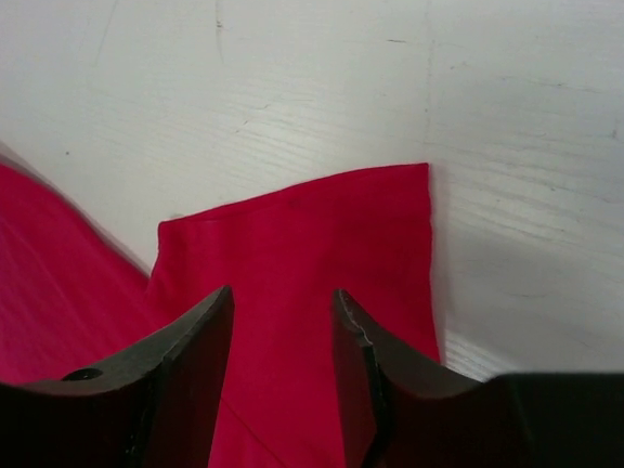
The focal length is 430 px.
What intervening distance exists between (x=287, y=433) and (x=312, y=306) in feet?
0.24

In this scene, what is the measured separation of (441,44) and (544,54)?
0.123 feet

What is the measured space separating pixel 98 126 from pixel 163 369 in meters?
0.28

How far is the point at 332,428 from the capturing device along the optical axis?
0.21m

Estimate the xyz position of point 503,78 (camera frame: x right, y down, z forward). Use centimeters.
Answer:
(7.0, -5.7, 15.9)

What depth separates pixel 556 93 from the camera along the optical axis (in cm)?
15.0

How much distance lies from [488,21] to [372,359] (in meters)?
0.14

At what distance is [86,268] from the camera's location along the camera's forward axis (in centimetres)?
31.7

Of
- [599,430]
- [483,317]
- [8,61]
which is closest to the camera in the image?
[599,430]

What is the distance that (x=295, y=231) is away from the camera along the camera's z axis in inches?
8.39

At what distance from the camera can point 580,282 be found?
14.9 cm

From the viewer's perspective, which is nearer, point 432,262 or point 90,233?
point 432,262

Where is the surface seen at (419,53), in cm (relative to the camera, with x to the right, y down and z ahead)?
(4.4, -7.3, 17.5)

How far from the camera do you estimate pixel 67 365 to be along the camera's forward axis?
0.35 metres

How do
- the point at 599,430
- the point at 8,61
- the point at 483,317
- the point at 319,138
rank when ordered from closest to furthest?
the point at 599,430 < the point at 483,317 < the point at 319,138 < the point at 8,61

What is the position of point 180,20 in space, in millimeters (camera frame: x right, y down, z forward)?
(-77, -124, 248)

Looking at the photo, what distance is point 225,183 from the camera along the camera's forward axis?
0.776ft

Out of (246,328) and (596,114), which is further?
(246,328)

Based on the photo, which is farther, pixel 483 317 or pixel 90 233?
pixel 90 233

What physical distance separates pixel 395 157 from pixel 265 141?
7.1 centimetres

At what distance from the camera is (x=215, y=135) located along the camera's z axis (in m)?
0.24

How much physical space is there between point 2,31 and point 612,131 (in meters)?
0.46

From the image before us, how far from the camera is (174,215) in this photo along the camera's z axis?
26.2 centimetres
